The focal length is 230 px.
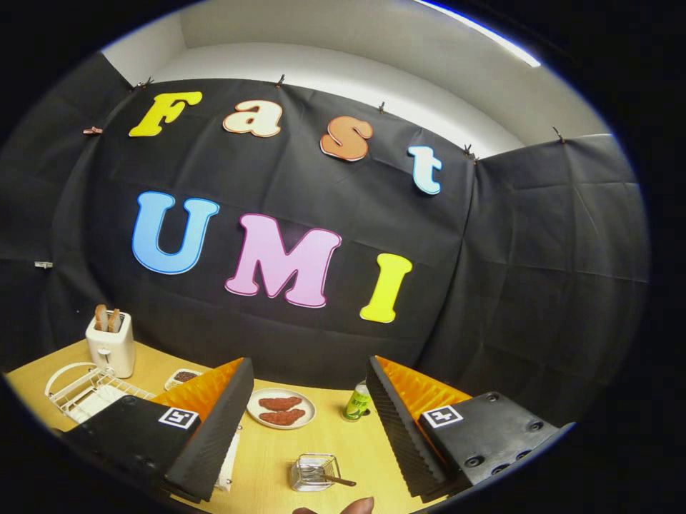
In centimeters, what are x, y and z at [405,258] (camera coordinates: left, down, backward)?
(-25.2, 0.7, -91.8)

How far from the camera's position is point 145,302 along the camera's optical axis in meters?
0.594

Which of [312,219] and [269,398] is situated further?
[312,219]

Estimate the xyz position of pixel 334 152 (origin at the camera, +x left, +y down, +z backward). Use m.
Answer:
(0.024, -0.468, -0.831)

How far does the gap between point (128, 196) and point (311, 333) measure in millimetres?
916

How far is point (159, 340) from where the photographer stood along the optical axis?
1.981ft

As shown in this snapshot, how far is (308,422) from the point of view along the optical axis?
0.464 m

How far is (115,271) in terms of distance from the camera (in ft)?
1.801

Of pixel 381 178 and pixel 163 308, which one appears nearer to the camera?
pixel 163 308

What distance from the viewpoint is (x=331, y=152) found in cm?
82.7

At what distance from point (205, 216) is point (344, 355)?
773 millimetres

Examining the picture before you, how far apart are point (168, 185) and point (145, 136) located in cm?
34.2

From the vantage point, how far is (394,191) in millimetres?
907

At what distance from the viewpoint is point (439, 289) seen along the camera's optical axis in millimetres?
983

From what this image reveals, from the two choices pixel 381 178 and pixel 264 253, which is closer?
pixel 264 253

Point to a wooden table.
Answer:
(265, 457)

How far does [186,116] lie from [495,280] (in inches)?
59.33

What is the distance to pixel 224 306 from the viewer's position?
0.695 metres
